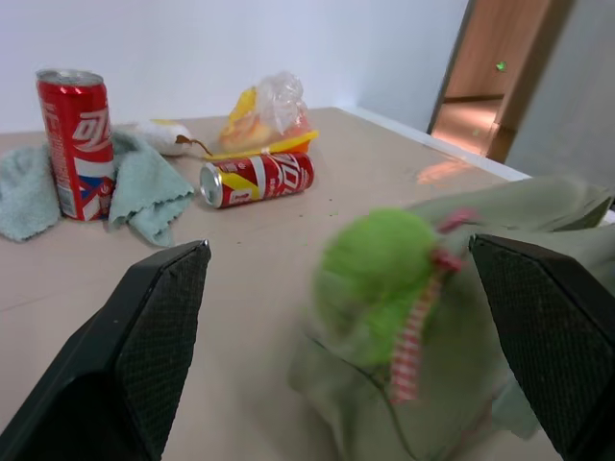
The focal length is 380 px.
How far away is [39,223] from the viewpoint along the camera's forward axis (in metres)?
0.363

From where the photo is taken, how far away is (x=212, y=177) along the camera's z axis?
432mm

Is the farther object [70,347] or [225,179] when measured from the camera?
[225,179]

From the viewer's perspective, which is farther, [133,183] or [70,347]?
[133,183]

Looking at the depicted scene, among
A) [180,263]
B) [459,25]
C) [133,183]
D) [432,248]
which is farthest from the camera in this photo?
[459,25]

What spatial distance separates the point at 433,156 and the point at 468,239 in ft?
2.289

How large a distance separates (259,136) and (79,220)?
231 millimetres

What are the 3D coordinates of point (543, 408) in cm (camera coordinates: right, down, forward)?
(4.5, 3.4, 7.2)

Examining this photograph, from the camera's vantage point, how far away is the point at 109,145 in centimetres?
37.5

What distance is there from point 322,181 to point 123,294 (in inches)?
19.94

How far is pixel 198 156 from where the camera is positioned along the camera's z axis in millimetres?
556

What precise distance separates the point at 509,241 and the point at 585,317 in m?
0.034

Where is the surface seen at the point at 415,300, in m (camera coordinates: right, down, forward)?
(0.033, 0.021, 0.117)

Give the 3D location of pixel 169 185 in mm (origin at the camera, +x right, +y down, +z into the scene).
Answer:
(-157, -51, 431)

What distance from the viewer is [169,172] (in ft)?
1.434

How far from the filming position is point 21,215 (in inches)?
13.98

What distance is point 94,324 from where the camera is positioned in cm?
6.3

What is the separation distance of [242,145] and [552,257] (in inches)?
18.55

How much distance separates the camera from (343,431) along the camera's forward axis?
0.623ft

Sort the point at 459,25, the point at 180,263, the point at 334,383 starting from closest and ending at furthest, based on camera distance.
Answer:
the point at 180,263
the point at 334,383
the point at 459,25

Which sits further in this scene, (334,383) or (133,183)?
(133,183)

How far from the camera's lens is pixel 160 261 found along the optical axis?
0.080m

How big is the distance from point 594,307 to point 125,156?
0.434 m
